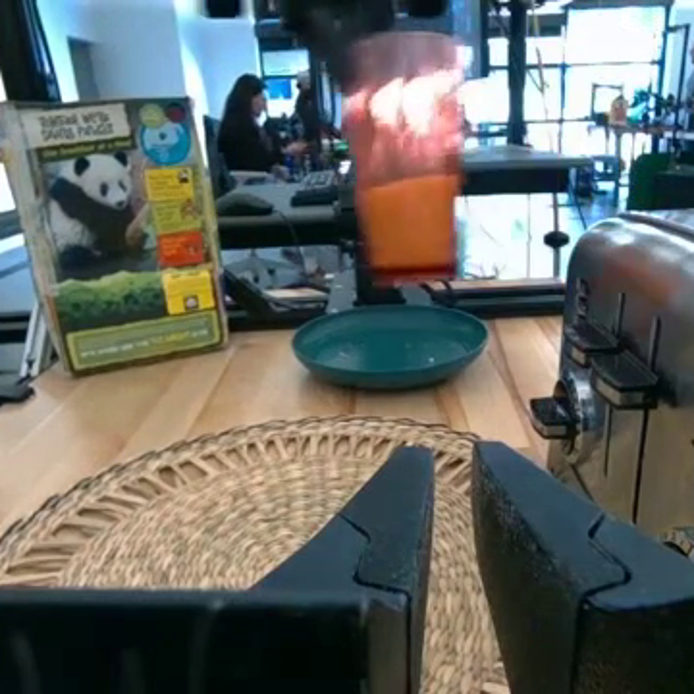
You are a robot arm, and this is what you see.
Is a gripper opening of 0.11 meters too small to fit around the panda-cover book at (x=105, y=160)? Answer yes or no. yes
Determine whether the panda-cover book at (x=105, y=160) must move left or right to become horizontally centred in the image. right
